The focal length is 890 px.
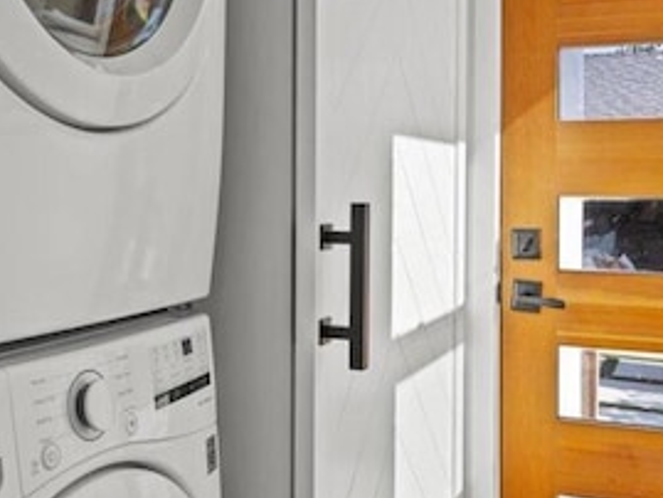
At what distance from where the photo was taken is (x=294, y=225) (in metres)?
1.24

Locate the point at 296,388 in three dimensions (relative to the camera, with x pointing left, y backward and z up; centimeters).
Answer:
(5, -125, -19)

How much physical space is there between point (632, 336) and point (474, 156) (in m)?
0.62

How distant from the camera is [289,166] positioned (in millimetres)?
1240

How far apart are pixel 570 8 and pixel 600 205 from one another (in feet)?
1.73

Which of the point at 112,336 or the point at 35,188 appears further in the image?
the point at 112,336

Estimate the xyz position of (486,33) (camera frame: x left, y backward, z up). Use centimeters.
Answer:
(-42, -241, 59)

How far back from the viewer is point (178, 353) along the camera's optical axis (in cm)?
105

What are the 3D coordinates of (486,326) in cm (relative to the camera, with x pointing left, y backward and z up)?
(-42, -246, -21)

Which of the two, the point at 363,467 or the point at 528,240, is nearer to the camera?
the point at 363,467

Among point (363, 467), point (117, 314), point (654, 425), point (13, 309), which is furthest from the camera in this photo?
point (654, 425)

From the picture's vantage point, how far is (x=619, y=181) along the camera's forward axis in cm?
231

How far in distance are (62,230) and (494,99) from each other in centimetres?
177

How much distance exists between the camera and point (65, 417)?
850 mm

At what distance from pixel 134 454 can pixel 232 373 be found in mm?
336

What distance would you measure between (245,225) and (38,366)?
0.48m

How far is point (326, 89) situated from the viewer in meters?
1.32

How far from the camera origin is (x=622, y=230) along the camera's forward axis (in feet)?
7.65

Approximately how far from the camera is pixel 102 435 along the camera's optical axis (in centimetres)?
90

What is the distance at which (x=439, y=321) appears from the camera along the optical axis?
6.72 ft

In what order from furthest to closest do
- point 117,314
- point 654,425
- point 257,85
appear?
point 654,425 > point 257,85 > point 117,314

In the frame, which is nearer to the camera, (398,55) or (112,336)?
(112,336)

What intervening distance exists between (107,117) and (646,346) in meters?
1.81
